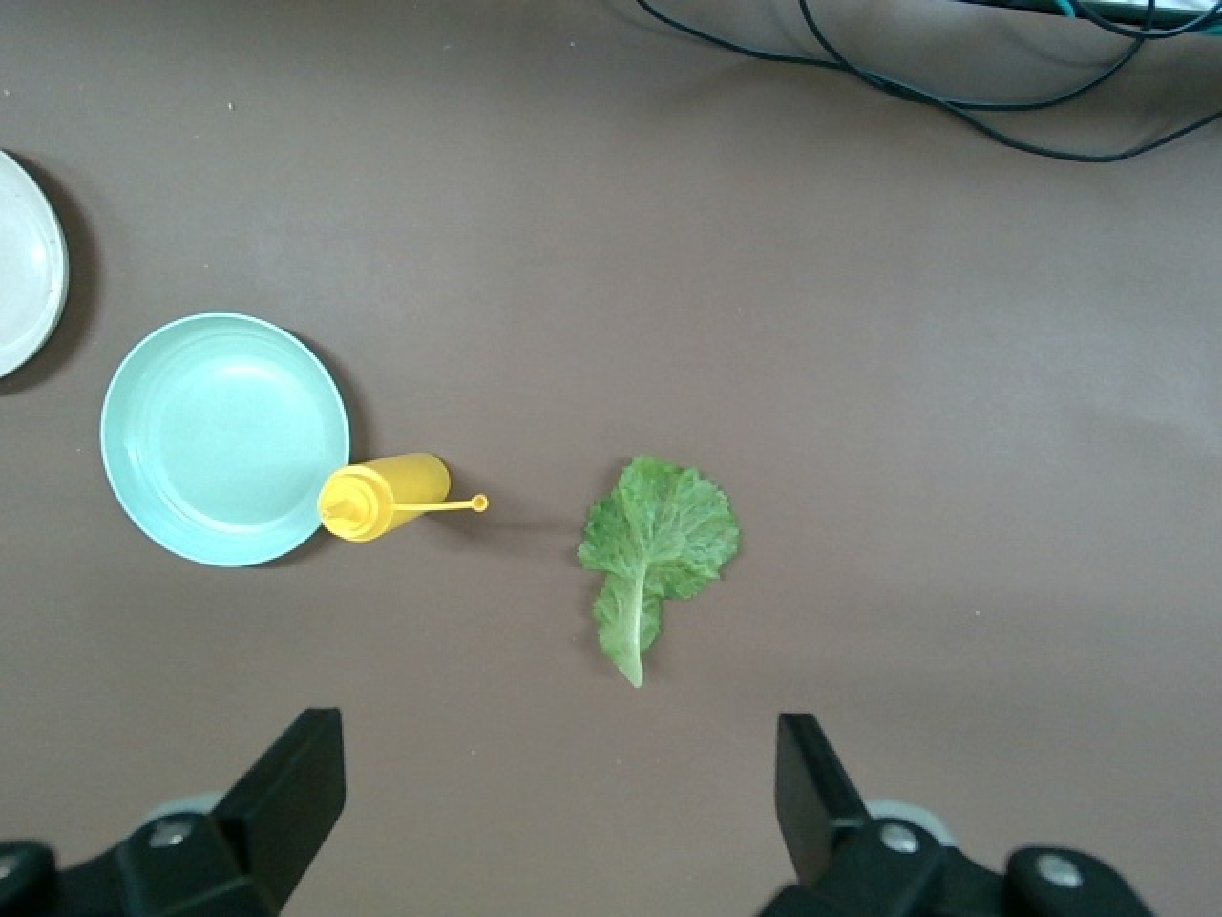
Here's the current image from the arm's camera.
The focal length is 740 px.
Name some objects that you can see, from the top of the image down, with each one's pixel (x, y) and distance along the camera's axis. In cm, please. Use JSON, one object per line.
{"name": "white plate", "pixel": [33, 249], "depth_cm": 57.5}
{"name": "turquoise plate", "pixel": [222, 434], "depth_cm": 59.0}
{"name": "yellow squeeze bottle", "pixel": [359, 503], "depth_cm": 44.5}
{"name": "green lettuce leaf", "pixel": [665, 532], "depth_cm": 57.8}

